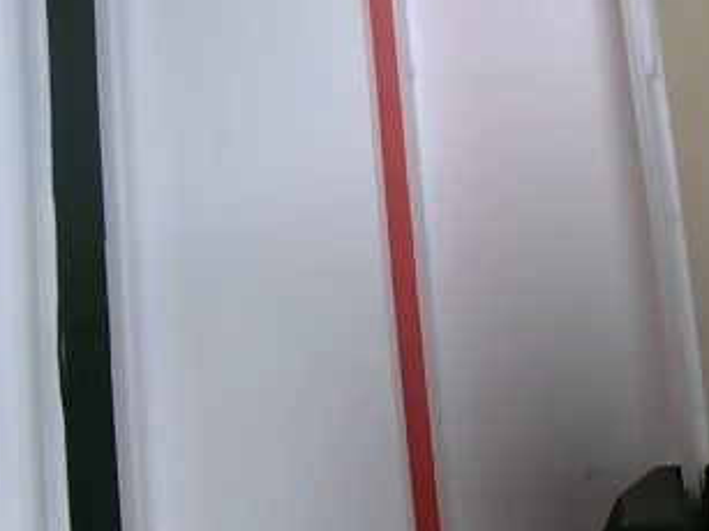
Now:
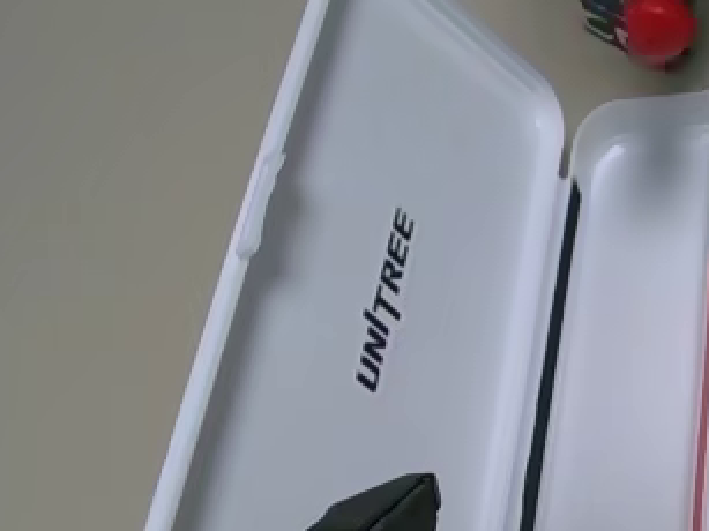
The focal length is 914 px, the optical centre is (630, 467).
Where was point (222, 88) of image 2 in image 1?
out of view
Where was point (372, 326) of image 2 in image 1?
out of view
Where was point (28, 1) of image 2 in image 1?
out of view
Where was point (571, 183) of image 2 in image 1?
out of view
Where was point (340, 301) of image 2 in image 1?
out of view
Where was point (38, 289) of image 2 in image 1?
out of view
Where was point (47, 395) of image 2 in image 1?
out of view
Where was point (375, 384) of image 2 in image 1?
out of view
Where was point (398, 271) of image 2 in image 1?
out of view
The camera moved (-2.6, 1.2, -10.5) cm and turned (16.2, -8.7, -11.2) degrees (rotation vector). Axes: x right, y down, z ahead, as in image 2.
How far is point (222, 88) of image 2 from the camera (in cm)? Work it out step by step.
In image 1: out of view, so can't triangulate
Depth ≈ 36.7 cm
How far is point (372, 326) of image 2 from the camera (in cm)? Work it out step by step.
In image 1: out of view, so can't triangulate
Depth ≈ 23.1 cm
